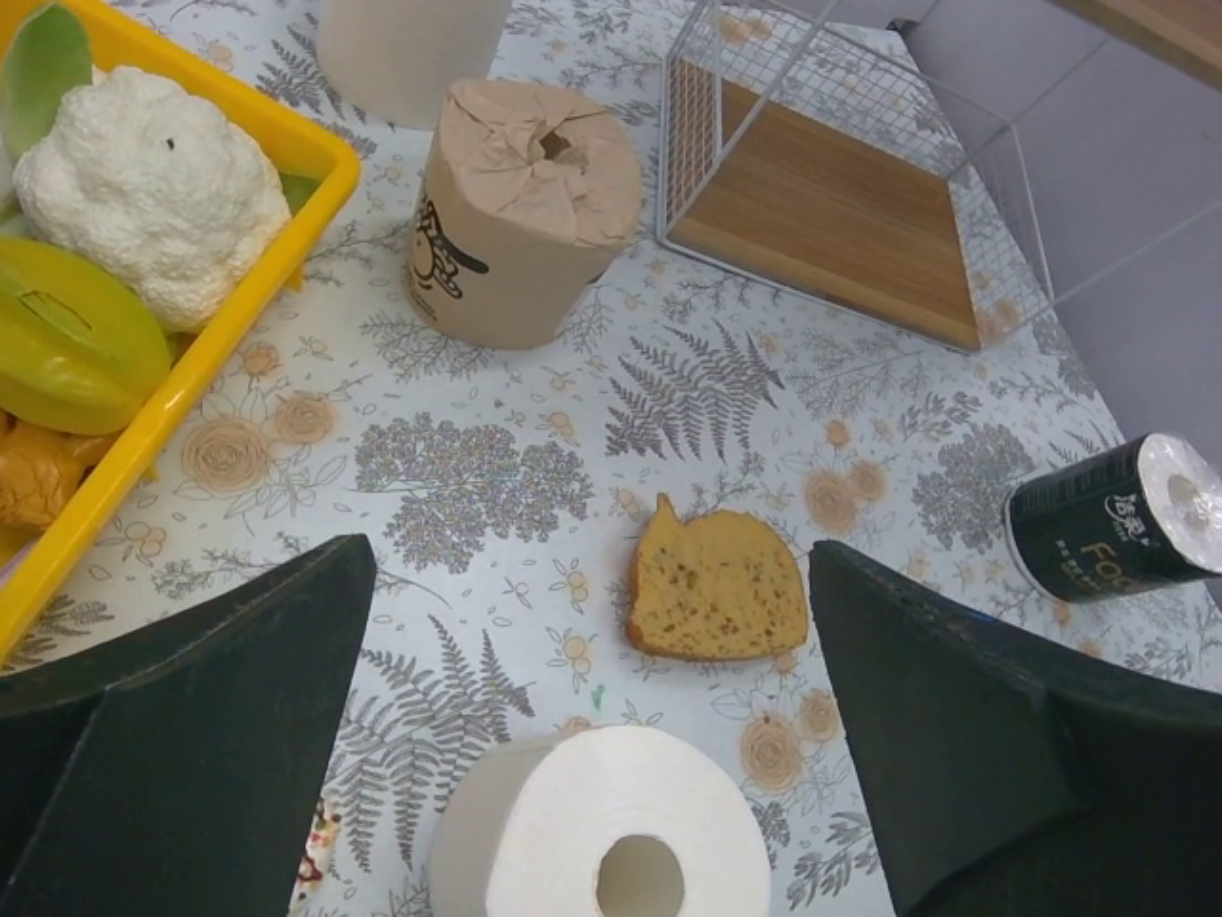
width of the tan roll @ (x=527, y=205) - 10.4 centimetres
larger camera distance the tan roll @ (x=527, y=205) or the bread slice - the bread slice
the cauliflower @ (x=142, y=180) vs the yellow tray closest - the cauliflower
